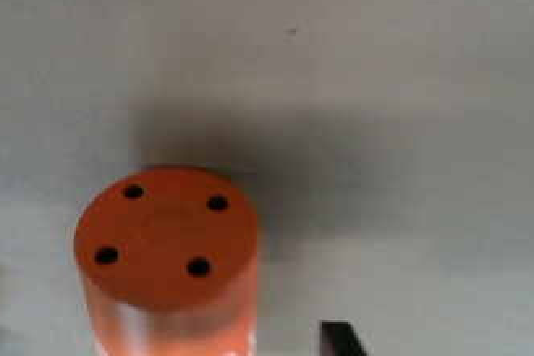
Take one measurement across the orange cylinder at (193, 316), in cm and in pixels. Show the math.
True size: about 4.2 cm
Edge pixels: (89, 316), (254, 316)
Size in the image = 254 - 89 = 165 px
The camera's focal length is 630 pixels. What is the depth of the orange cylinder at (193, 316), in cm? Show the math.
Distance = focal length * true size / size in the image = 630 * 4.2 / 165 = 16.0 cm
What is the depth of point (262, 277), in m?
0.194
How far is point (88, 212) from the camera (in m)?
0.161
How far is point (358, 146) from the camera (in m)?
0.156
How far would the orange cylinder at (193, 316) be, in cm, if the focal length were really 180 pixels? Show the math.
Distance = focal length * true size / size in the image = 180 * 4.2 / 165 = 4.6 cm
